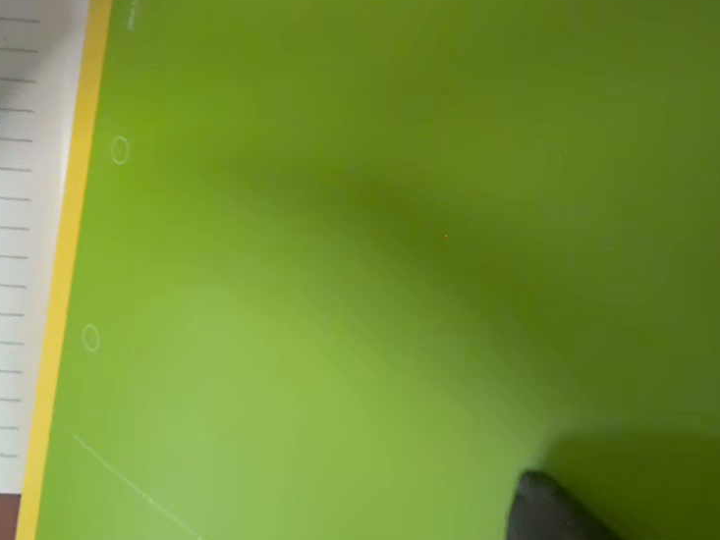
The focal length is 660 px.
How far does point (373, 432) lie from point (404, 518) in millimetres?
14

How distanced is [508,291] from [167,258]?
75 mm

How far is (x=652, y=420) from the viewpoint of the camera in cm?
11.2

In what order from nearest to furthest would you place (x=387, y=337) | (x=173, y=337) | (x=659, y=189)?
(x=659, y=189) → (x=387, y=337) → (x=173, y=337)

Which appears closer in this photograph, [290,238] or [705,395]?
[705,395]

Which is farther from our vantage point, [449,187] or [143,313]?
[143,313]

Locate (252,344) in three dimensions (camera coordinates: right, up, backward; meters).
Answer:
(-0.024, -0.014, -0.143)

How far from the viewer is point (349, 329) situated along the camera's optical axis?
0.13m

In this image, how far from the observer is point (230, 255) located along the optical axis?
141 millimetres

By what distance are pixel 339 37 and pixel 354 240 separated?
35 mm

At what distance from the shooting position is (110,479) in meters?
0.17

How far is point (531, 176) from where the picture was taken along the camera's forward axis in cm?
11.2

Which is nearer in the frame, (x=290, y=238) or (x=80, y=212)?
(x=290, y=238)

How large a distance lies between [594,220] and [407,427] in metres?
0.05

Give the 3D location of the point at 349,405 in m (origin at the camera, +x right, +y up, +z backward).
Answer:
(-0.004, -0.023, -0.134)

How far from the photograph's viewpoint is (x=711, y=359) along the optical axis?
0.11 metres

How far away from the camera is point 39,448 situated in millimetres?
181

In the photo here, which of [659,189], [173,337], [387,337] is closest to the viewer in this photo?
[659,189]

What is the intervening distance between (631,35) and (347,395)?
0.07m

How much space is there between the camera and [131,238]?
0.15 meters

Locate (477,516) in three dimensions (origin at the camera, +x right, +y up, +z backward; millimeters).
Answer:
(17, -37, -126)

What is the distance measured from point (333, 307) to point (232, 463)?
1.71 inches

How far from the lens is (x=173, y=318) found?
15.2 centimetres
